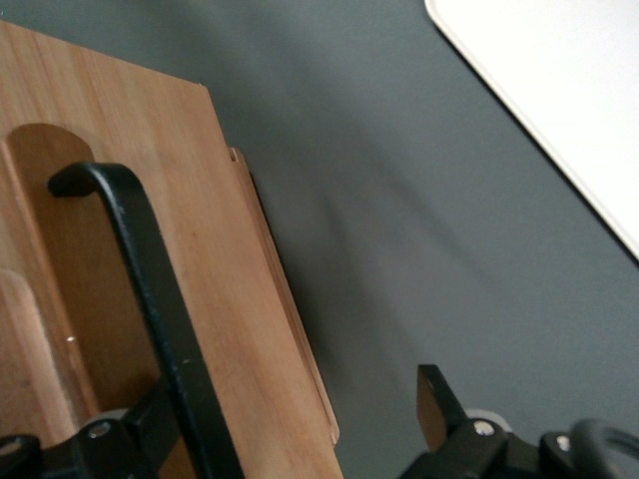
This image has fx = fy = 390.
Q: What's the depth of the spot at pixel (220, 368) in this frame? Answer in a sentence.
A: From the viewpoint of this photo, the spot at pixel (220, 368) is 173 millimeters away.
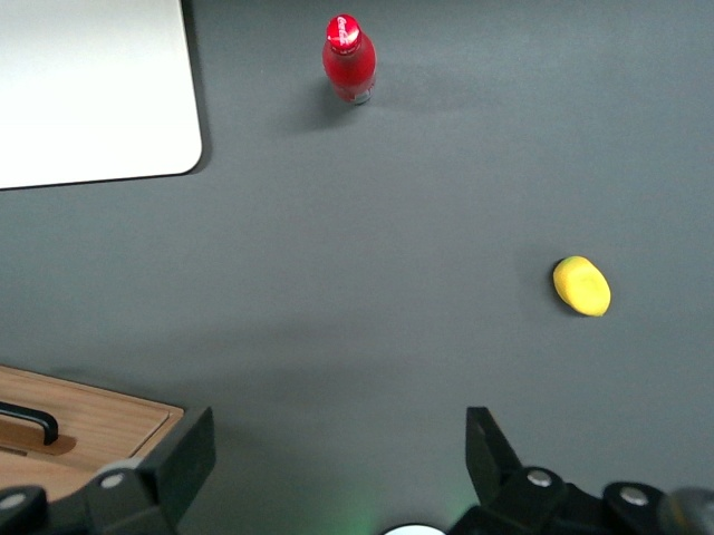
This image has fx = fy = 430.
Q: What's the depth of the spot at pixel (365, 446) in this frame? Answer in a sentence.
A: From the viewpoint of this photo, the spot at pixel (365, 446) is 622 millimeters away.
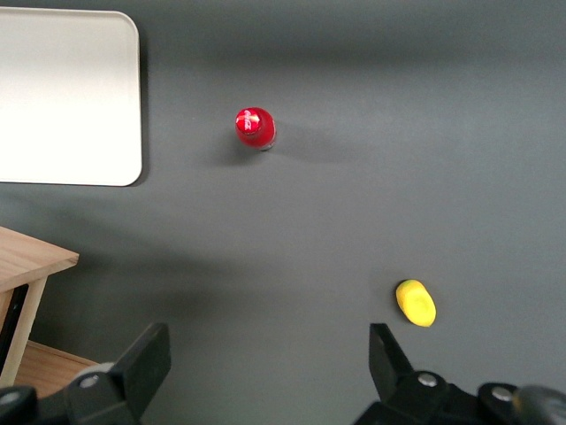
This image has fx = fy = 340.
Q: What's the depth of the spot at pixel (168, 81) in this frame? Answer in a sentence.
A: From the viewpoint of this photo, the spot at pixel (168, 81) is 550 millimeters away.
